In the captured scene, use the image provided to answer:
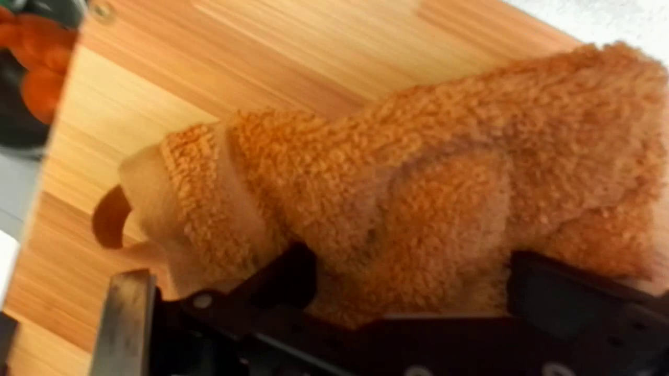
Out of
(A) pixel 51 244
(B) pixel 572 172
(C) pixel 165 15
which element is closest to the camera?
(B) pixel 572 172

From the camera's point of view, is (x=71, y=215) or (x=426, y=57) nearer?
(x=426, y=57)

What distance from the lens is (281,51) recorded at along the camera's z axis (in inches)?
5.28

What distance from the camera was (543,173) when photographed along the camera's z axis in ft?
0.380

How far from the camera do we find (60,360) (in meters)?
0.172

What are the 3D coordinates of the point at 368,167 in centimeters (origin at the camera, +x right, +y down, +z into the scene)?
(1.1, -0.6, 11.9)

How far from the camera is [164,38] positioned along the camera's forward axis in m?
0.139

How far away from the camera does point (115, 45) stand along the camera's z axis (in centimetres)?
14.2

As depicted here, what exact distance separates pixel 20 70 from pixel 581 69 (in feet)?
0.931

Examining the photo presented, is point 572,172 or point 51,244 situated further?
point 51,244

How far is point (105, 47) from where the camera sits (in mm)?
142

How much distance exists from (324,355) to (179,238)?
0.246 ft

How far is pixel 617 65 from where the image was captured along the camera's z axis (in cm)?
10.8

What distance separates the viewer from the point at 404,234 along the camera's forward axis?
0.125m

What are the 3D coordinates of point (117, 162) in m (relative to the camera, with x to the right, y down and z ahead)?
(-0.084, -0.010, 0.149)

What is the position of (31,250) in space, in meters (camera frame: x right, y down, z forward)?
(-0.128, 0.027, 0.163)

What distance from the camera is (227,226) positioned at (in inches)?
5.12

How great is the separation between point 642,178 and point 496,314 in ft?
0.200

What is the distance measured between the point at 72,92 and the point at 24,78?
0.103 meters

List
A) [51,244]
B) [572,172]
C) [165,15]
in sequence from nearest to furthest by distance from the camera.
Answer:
[572,172], [165,15], [51,244]

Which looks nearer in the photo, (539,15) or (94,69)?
(539,15)

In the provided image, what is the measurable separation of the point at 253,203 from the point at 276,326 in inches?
2.00

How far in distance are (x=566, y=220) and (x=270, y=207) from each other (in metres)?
0.095
